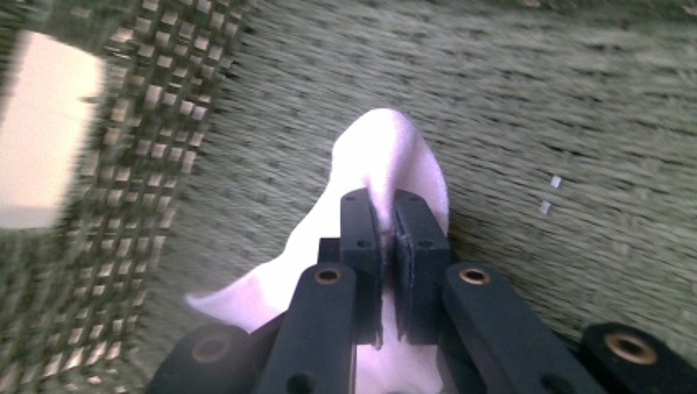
the point at 433,232 observed depth (m):
0.083
the point at 227,265 observed depth (m):
0.198
the point at 311,40 observed depth (m):
0.192
the point at 58,215 observed depth (m):
0.159
the point at 83,278 observed depth (m):
0.180
the point at 342,271 observed depth (m):
0.072
